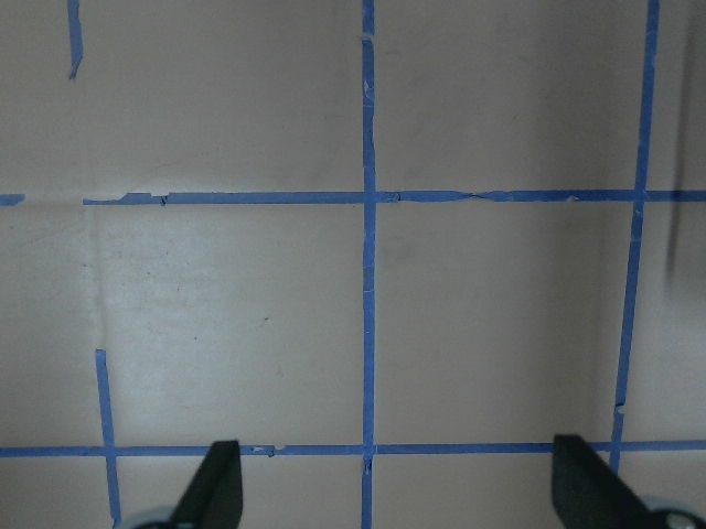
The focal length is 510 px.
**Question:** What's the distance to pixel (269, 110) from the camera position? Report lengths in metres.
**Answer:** 0.435 m

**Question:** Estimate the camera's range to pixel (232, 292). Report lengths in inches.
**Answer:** 18.2 in

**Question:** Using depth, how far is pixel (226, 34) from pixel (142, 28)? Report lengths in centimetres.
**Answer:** 6.9 cm

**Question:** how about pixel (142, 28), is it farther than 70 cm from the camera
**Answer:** No

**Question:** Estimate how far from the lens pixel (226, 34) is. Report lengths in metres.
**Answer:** 0.424 m

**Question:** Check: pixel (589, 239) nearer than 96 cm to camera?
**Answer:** Yes

